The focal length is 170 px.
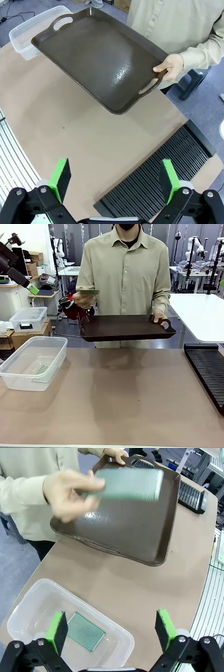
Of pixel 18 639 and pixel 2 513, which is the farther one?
pixel 2 513

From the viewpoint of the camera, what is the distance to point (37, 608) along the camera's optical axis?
0.503m

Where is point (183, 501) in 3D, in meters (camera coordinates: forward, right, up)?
(0.759, 0.359, 0.294)

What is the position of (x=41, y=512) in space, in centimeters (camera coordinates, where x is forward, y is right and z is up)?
(54.8, -24.9, 17.1)

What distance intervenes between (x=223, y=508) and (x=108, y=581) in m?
2.044

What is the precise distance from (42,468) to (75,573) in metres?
0.363

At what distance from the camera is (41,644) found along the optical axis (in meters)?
0.089

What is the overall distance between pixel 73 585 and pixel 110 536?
0.222 meters

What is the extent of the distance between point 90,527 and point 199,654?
408 mm

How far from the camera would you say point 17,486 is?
1.033 ft

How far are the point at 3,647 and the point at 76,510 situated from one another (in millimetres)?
1491

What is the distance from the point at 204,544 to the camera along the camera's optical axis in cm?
69.8

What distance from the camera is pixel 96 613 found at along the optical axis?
431mm

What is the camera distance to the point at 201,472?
71.77 inches

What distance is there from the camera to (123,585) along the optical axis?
57.5 centimetres

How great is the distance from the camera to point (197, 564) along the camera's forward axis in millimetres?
652

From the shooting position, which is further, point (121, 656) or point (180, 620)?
point (180, 620)

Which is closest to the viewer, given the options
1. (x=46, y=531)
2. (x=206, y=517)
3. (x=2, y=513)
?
(x=46, y=531)

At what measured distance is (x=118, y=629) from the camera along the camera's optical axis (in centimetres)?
42.5

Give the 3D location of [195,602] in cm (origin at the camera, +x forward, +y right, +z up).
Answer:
(58.6, 32.6, -16.3)

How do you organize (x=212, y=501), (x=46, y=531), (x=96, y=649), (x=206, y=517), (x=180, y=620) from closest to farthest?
(x=96, y=649) → (x=180, y=620) → (x=46, y=531) → (x=206, y=517) → (x=212, y=501)

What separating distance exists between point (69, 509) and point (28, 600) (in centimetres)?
32.2

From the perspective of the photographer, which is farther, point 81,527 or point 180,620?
point 180,620
